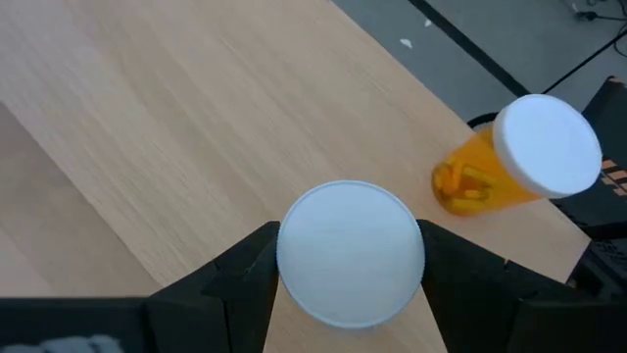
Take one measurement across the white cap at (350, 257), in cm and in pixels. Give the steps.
True size ~ 4.5 cm
Opposite edges: (350, 180), (350, 328)
Size in the image = 328 - 180 = 148 px
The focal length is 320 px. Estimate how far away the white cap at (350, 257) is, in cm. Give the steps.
Distance from the camera = focal length * true size / size in the image = 320 * 4.5 / 148 = 9.7 cm
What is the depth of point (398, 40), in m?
1.38
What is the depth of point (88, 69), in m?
0.18
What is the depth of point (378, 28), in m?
1.38
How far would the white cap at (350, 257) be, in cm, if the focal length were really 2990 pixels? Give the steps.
Distance from the camera = focal length * true size / size in the image = 2990 * 4.5 / 148 = 90.9 cm
